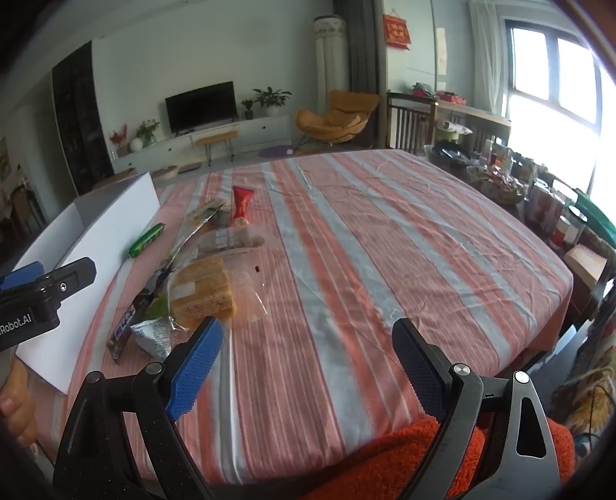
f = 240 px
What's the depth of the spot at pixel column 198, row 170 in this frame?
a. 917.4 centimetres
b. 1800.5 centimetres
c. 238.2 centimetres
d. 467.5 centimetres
c.
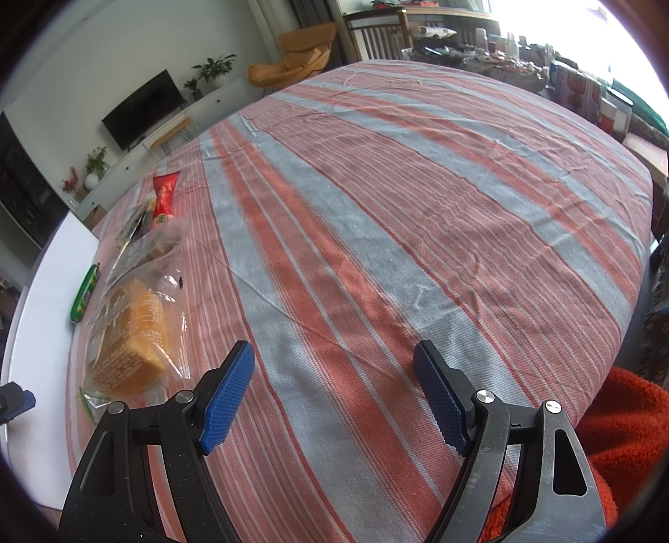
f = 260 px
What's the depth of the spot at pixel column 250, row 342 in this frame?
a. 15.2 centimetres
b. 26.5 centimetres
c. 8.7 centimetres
a.
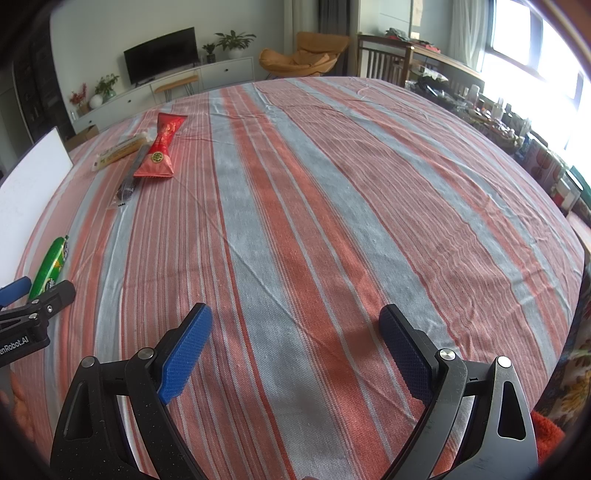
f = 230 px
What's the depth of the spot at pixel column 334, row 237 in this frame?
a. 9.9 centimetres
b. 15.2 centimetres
b.
